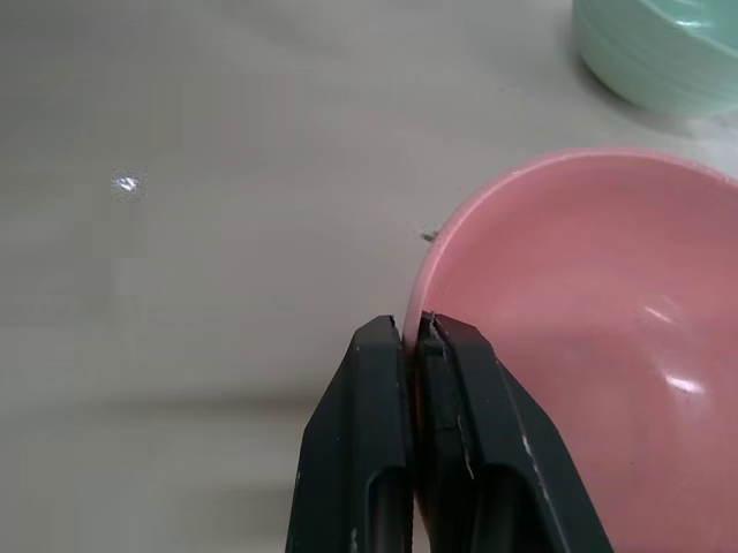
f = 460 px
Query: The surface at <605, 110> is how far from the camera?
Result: The surface at <605, 110> sits about 9.9 in away.
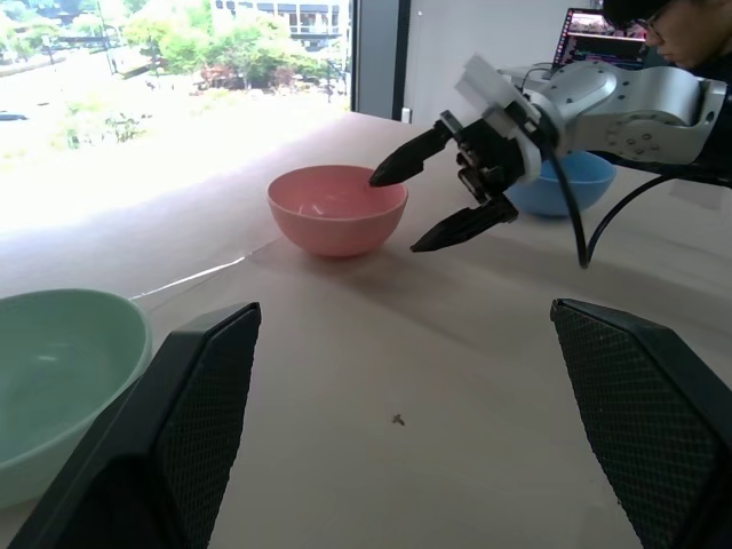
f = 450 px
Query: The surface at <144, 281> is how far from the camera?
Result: The surface at <144, 281> sits about 14.4 in away.
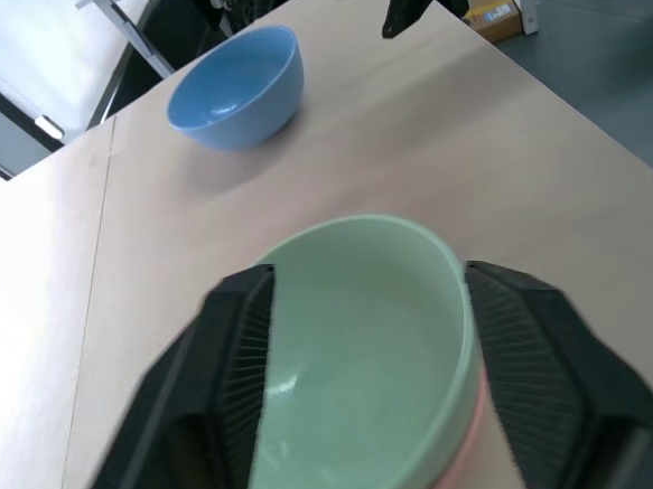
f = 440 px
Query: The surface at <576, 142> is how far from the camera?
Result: The surface at <576, 142> sits about 9.7 in away.
